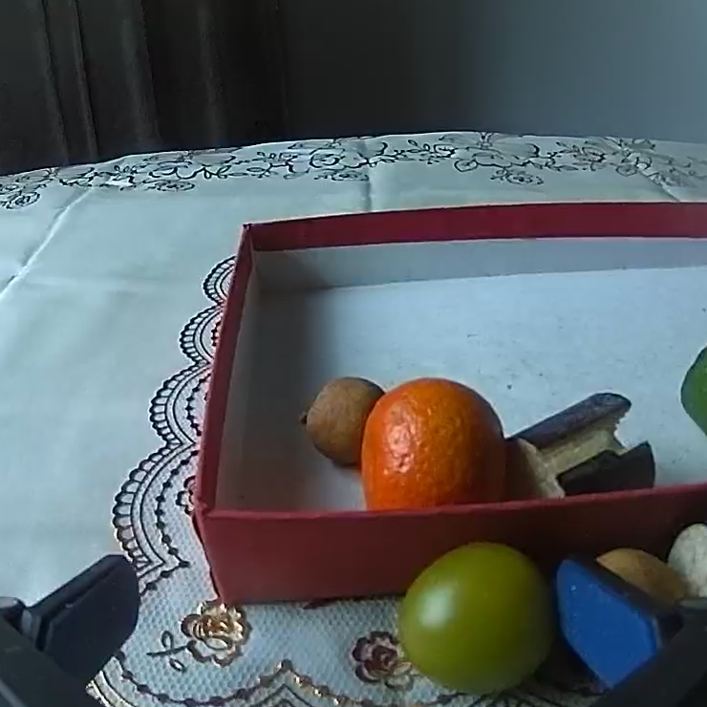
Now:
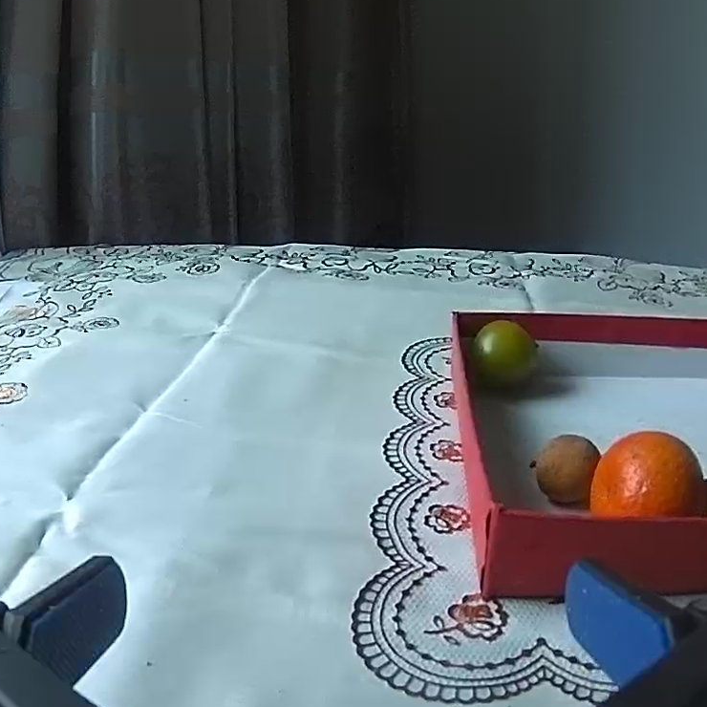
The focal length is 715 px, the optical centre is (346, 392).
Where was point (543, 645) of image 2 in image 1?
[288, 669]
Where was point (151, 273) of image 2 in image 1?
out of view
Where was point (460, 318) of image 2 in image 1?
[252, 234]
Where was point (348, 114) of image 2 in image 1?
[212, 9]
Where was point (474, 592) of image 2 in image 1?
[214, 598]
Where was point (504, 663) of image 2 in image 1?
[235, 697]
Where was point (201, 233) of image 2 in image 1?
[55, 157]
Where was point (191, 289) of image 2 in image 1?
[4, 226]
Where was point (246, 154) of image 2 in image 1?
[97, 65]
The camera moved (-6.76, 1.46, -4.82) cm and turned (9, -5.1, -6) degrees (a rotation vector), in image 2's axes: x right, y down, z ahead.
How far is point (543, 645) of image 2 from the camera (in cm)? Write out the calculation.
Same point in image 1: (288, 669)
Lens distortion: too large to triangulate
Estimated depth: about 20.1 cm
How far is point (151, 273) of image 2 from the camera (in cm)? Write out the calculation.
Same point in image 1: out of view, so can't triangulate
Estimated depth: about 55.4 cm
